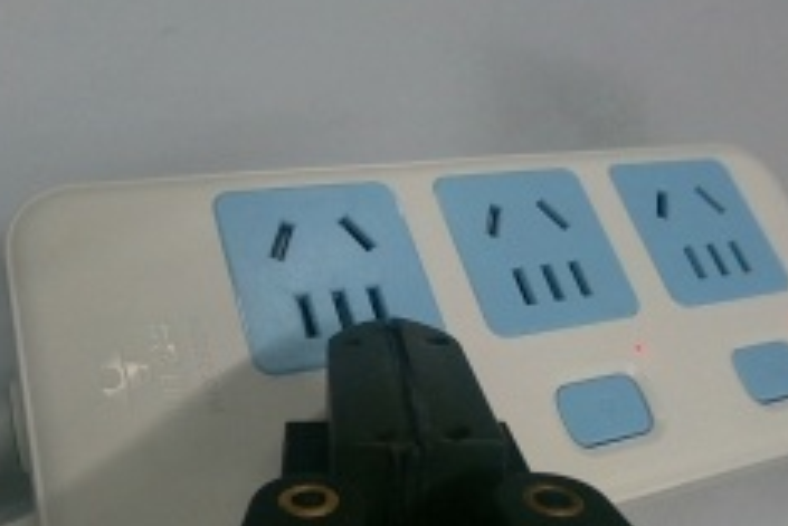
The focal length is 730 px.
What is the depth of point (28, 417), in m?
0.101
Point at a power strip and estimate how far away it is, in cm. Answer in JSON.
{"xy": [618, 269], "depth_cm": 14.0}
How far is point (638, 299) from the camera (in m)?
0.139
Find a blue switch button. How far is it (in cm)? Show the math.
Pixel: (601, 407)
Opposite edges: (596, 380), (611, 439)
Span in pixels = √((611 - 596)² + (439 - 380)²) = 61 px
Actual span ≈ 1.0 cm
Depth = focal length · actual span / span in pixels = 730 · 1.0 / 61 = 12.0 cm
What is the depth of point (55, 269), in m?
0.111
